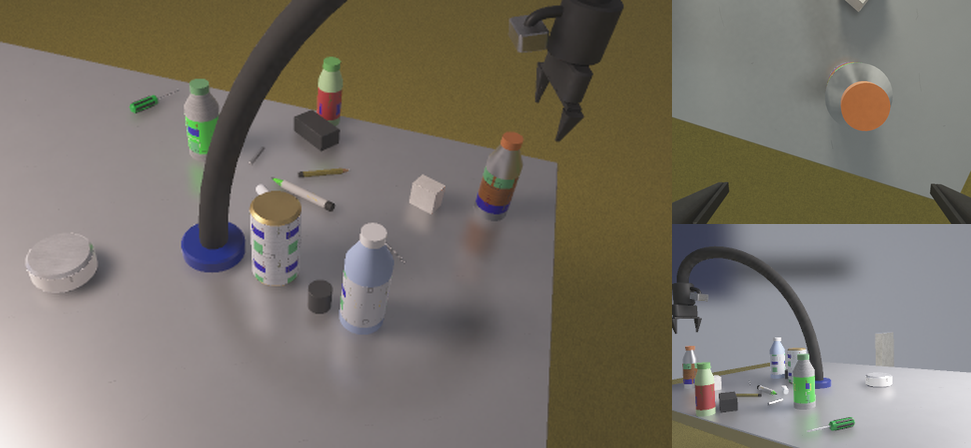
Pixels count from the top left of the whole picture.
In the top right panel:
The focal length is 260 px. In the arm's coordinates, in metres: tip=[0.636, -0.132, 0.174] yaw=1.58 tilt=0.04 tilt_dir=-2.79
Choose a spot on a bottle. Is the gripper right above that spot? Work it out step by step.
Bottle: pixel (859, 97)
Where the gripper would land: (831, 110)
Error right in the image ~ 0.018 m
Error up in the image ~ 0.036 m
Image right, in the arm's axes = (cos(yaw), sin(yaw)) = (cos(1.58), sin(1.58)) = (-0.009, 1.000)
Image up, in the arm's axes = (-sin(yaw), cos(yaw)) = (-1.000, -0.009)
Move = error right * image right + error up * image up = 0.018 * (-0.009, 1.000) + 0.036 * (-1.000, -0.009) = (-0.036, 0.018) m
New position = tip + move = (0.636, -0.132) + (-0.036, 0.018) = (0.600, -0.114) m
Length of the move = sqrt((-0.036)**2 + 0.018**2) = 0.040 m
Lined up (within 0.02 m)? 0.040 >= 0.02, so no
